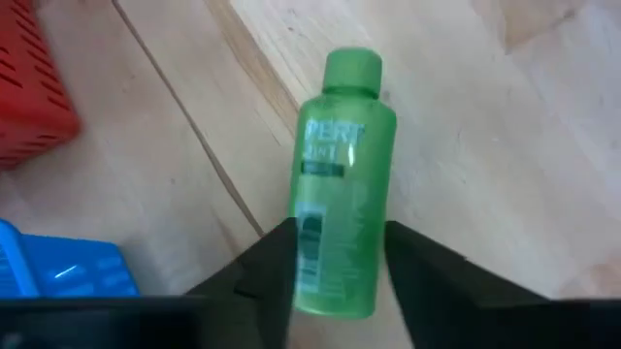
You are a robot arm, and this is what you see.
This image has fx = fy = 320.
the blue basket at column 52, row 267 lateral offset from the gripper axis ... 7.7 cm left
